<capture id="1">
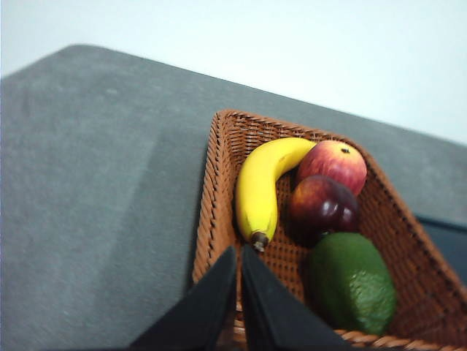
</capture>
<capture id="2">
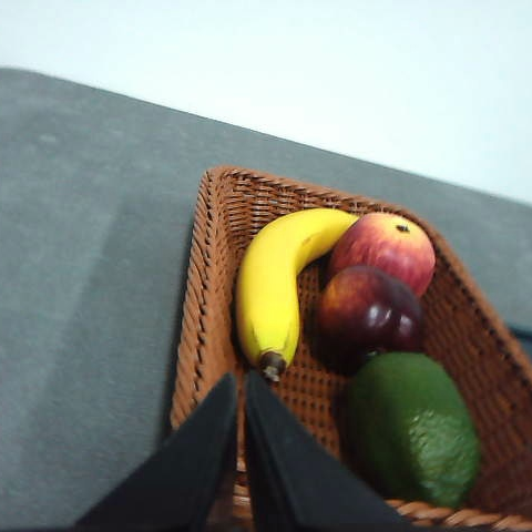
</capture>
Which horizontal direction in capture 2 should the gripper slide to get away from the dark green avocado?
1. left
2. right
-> 1. left
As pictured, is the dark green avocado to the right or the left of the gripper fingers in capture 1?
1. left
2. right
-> 2. right
